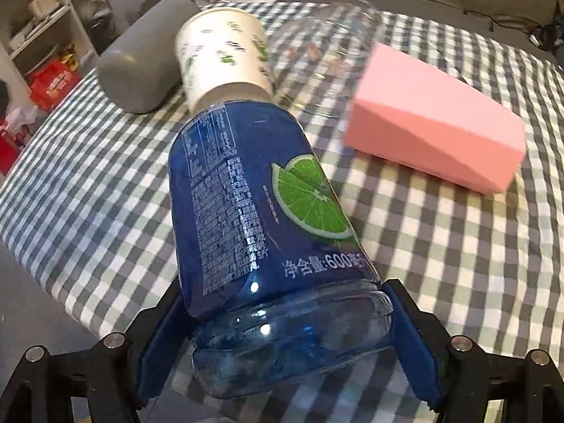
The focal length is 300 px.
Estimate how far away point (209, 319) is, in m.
0.08
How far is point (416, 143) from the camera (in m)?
0.14
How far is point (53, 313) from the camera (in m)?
0.68
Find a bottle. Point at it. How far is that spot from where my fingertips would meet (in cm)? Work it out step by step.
Where the fingertips would meet: at (291, 285), depth ≈ 12.9 cm
Bottle: at (279, 282), depth ≈ 7.8 cm
Forward = object depth - fingertip depth = 7.8 - 12.9 = -5.1 cm
Right of the fingertips ≈ -0.4 cm
Down from the fingertips ≈ -1.5 cm
Distance = √(forward² + right² + down²) = √((-5.1)² + (-0.4)² + (-1.5)²) = 5.3 cm
